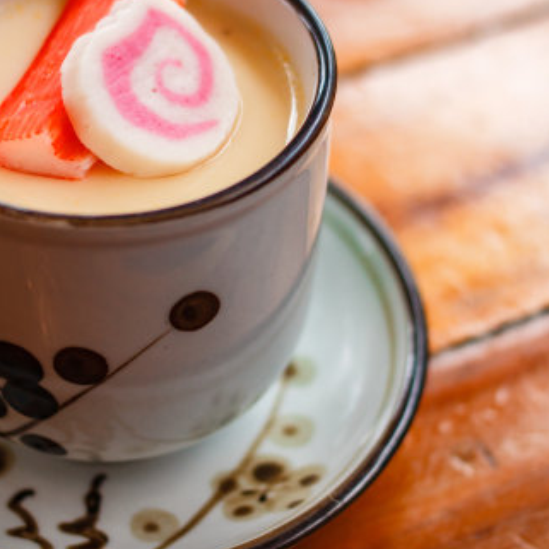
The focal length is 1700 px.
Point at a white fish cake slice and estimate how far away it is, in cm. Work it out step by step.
Pixel: (149, 88)
Endpoints: (108, 14), (195, 165)
Span in pixels = √((195 − 108)² + (165 − 14)²) = 174 px
Real span ≈ 3.0 cm
Distance = focal length × real span / span in pixels = 1700 × 3.0 / 174 = 29.3 cm
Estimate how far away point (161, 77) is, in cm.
30.1
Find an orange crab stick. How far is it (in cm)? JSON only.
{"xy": [40, 84], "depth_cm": 30.2}
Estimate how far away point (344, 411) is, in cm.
32.4
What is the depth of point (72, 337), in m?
0.279
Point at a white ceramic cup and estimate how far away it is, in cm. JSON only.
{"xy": [103, 279], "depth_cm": 27.0}
